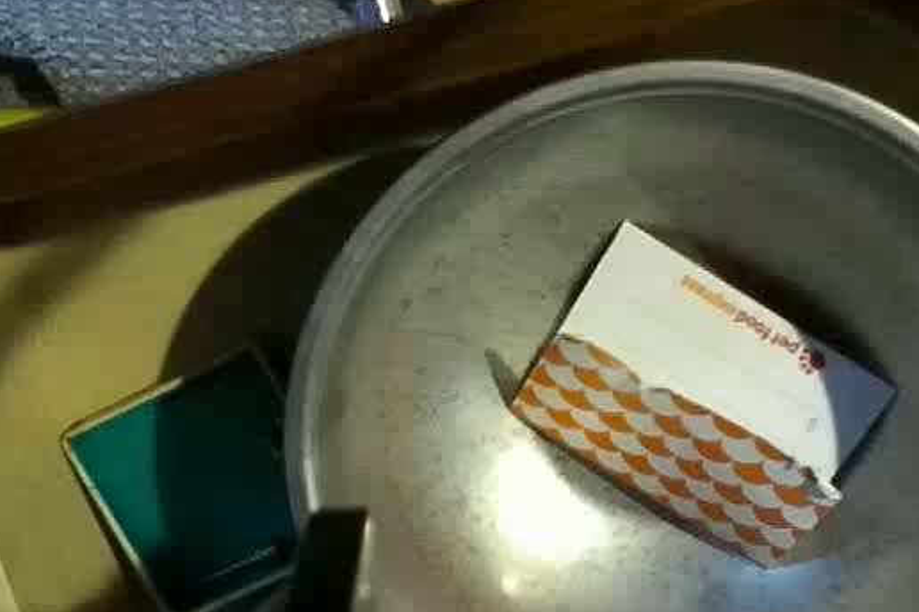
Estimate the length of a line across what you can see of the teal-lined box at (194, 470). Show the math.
Real span ≈ 7.2 cm
Edge pixels: (159, 389), (249, 594)
Apparent span = √((249 − 159)² + (594 − 389)²) = 224 px
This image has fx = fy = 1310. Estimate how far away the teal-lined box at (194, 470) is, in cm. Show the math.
Distance from the camera = focal length × real span ÷ apparent span = 1310 × 7.2 ÷ 224 = 42.1 cm
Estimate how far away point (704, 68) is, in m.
0.30
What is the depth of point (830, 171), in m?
0.34
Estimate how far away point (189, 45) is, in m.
1.18
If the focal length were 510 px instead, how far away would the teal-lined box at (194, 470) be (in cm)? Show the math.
Distance from the camera = focal length × real span ÷ apparent span = 510 × 7.2 ÷ 224 = 16.4 cm
